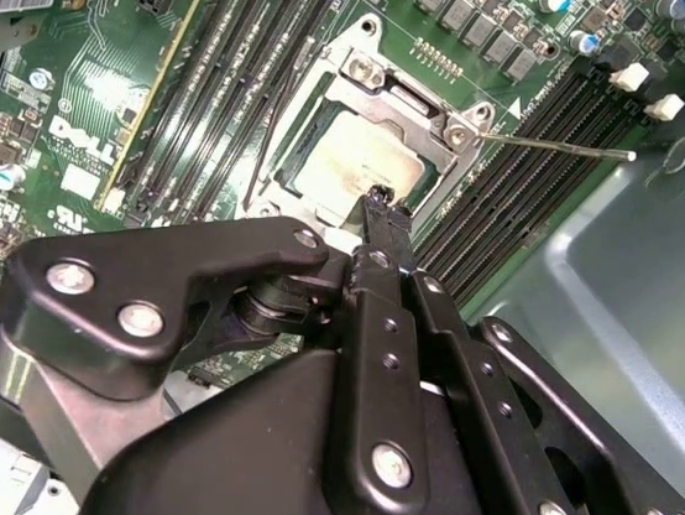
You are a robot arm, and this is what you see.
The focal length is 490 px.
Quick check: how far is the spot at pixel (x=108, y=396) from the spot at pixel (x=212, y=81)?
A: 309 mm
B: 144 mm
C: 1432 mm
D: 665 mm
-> B: 144 mm
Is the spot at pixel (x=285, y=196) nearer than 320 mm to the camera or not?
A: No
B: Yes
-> B: Yes
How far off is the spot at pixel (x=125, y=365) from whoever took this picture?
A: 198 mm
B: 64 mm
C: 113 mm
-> B: 64 mm
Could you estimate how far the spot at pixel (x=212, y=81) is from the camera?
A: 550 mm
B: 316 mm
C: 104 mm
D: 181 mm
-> D: 181 mm
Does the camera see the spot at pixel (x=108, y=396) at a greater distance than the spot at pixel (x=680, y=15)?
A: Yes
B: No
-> B: No
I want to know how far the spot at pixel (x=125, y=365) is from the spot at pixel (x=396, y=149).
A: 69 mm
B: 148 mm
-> B: 148 mm
